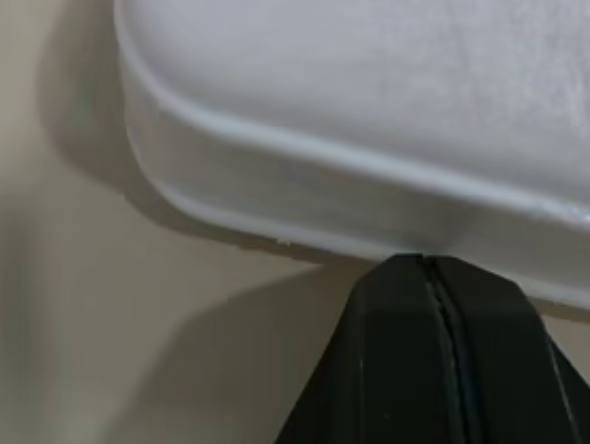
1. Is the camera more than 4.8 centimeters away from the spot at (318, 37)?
yes
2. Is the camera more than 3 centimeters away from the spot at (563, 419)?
yes
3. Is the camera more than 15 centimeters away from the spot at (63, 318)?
no
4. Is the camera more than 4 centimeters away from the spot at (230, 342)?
yes
